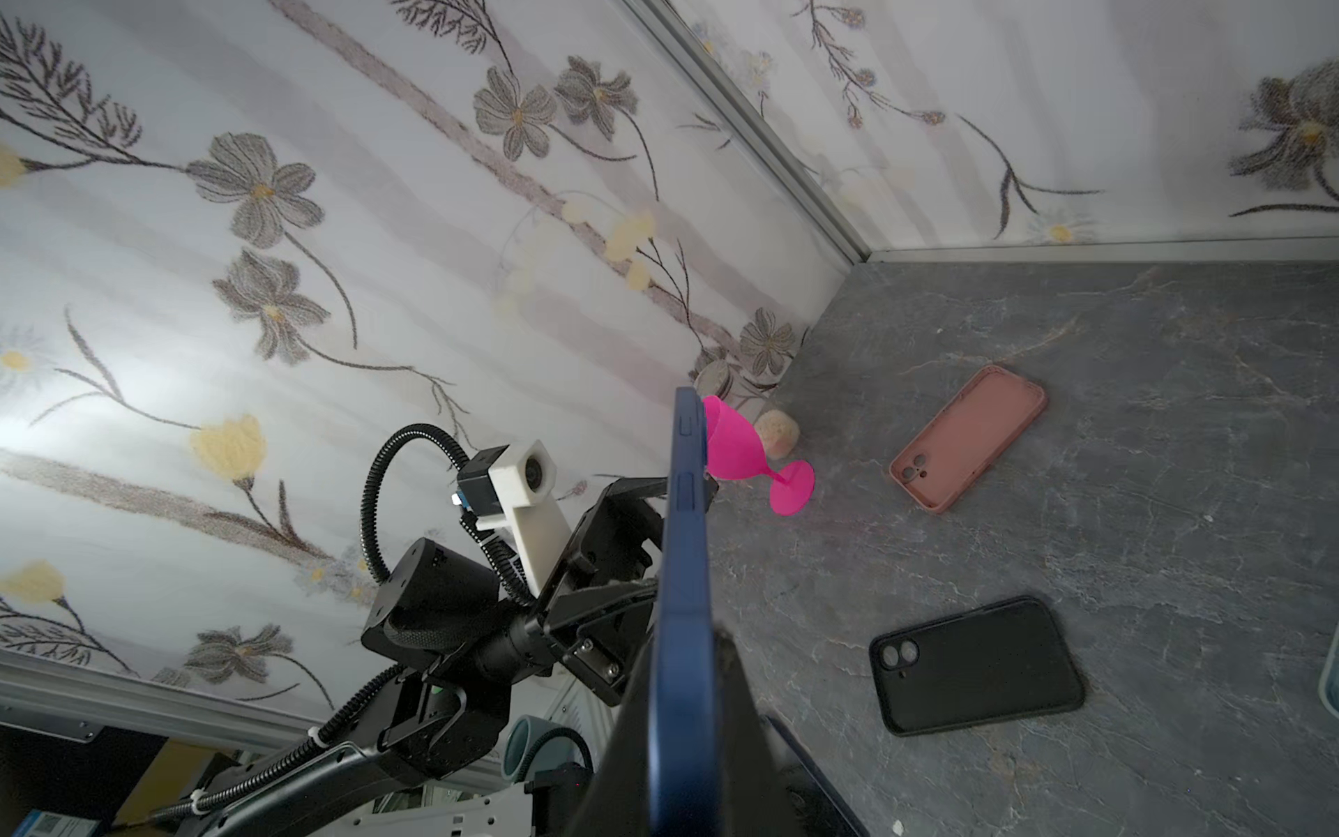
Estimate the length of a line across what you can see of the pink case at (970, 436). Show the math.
Physical span ≈ 7.5 cm
Edge pixels: (942, 409), (994, 459)
Apparent span = √((994 - 942)² + (459 - 409)²) = 72 px
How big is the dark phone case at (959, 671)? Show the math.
Physical span ≈ 15.1 cm
Edge pixels: (877, 690), (1066, 648)
Apparent span = √((1066 - 877)² + (690 - 648)²) = 194 px
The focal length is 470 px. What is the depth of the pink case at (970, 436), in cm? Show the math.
Depth = focal length · physical span / apparent span = 470 · 7.5 / 72 = 49.0 cm
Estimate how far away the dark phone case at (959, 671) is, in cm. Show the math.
Depth = focal length · physical span / apparent span = 470 · 15.1 / 194 = 36.6 cm
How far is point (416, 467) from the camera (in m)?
0.660
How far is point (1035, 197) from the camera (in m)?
0.512
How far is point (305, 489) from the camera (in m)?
0.614
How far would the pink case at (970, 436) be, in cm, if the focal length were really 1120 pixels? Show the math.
Depth = focal length · physical span / apparent span = 1120 · 7.5 / 72 = 116.7 cm
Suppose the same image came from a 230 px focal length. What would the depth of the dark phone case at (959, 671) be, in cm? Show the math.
Depth = focal length · physical span / apparent span = 230 · 15.1 / 194 = 17.9 cm
